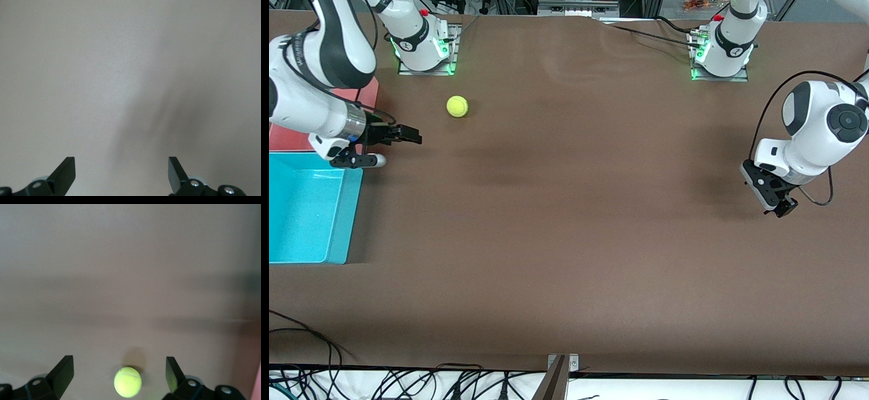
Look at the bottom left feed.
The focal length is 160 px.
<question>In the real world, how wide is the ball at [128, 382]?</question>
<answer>The true width of the ball at [128, 382] is 7.0 cm.</answer>
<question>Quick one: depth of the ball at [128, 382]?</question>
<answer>In camera coordinates, the ball at [128, 382] has a depth of 36.8 cm.</answer>
